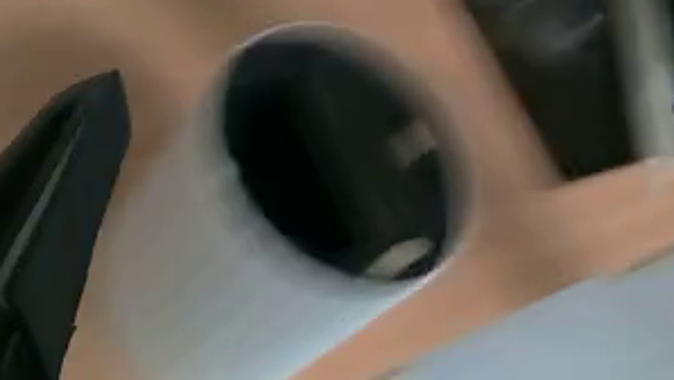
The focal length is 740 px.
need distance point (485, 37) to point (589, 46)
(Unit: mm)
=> around 170 millimeters
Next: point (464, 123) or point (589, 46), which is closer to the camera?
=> point (464, 123)
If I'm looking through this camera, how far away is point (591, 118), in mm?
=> around 770 millimeters
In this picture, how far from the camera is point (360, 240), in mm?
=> around 308 millimeters
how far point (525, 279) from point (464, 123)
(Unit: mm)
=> around 147 millimeters
